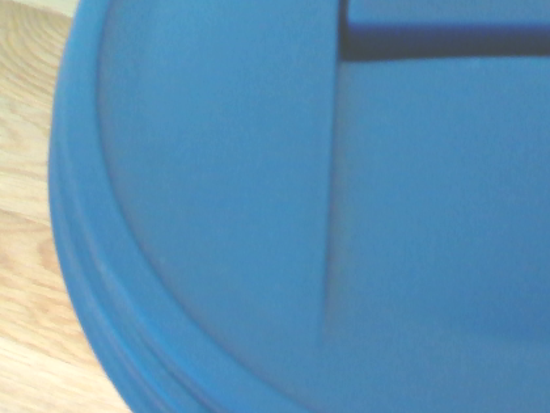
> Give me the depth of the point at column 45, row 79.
37.4 cm.
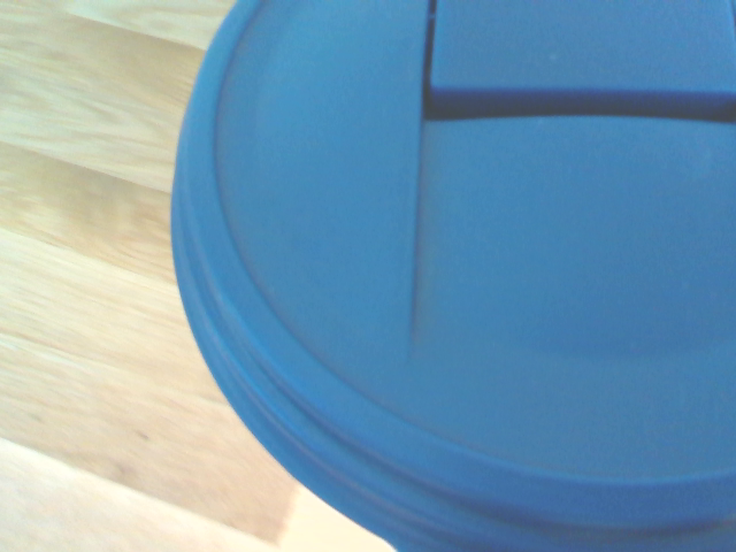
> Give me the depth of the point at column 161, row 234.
38.6 cm.
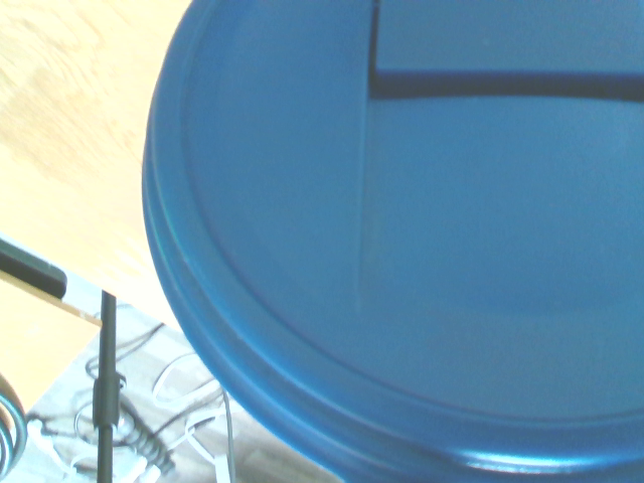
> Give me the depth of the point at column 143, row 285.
45.7 cm.
